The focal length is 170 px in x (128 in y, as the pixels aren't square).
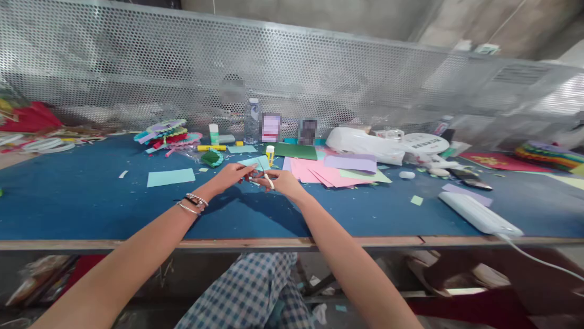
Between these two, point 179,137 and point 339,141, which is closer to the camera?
point 179,137

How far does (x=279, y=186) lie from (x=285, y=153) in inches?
12.95

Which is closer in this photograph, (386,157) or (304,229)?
(304,229)

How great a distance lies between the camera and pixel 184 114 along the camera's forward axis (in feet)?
2.419

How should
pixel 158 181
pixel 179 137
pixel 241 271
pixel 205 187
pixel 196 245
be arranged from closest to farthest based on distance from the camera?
pixel 196 245
pixel 205 187
pixel 158 181
pixel 241 271
pixel 179 137

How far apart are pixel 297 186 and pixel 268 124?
0.477 metres

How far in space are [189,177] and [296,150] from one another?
1.430 ft

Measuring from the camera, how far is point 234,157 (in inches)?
21.82

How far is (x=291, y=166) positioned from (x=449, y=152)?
75.6 cm

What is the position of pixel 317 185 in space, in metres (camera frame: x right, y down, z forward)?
(0.071, 0.082, 0.490)

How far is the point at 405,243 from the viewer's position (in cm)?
36.7

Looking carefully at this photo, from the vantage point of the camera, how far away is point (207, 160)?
49.1 cm

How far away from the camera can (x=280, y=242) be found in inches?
11.84

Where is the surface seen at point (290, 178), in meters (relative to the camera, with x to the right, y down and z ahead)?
(-0.005, 0.041, 0.372)

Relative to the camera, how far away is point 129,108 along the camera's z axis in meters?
0.699

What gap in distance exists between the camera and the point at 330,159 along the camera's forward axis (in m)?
0.650

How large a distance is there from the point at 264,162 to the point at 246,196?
4.69 inches

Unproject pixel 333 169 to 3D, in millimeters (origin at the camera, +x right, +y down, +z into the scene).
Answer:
(135, 25, 588)

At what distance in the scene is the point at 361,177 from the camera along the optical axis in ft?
1.843

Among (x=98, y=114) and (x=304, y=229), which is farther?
(x=98, y=114)

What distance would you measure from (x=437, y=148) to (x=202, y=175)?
884mm

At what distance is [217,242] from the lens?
271 millimetres

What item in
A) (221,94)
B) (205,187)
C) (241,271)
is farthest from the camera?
(221,94)
